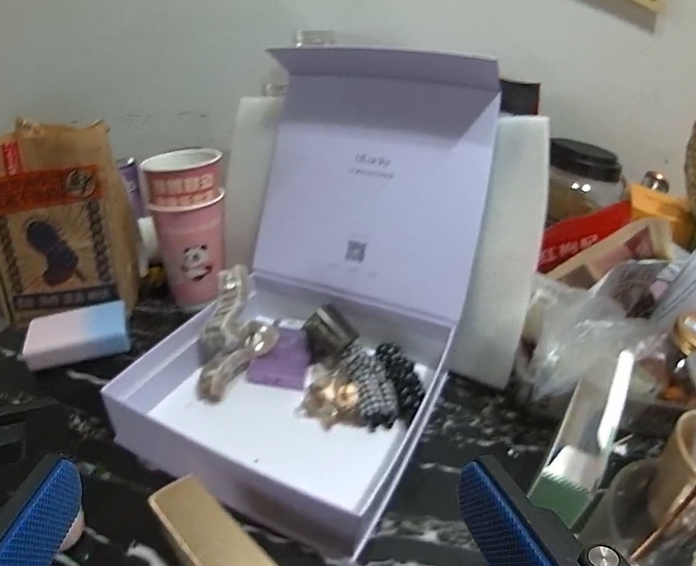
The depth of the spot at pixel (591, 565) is 6.8 cm.
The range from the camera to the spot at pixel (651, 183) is 57.7 cm.
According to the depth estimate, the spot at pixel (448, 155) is 42.1 cm from the camera.
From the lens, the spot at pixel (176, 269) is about 50.2 cm away.
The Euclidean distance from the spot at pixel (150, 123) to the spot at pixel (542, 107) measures 62.4 cm.
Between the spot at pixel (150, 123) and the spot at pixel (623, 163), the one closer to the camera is the spot at pixel (623, 163).
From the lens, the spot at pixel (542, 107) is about 59.3 cm away.
